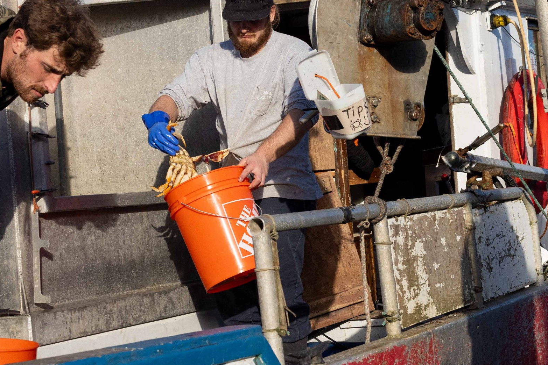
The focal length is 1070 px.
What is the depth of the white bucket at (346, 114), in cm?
428.5
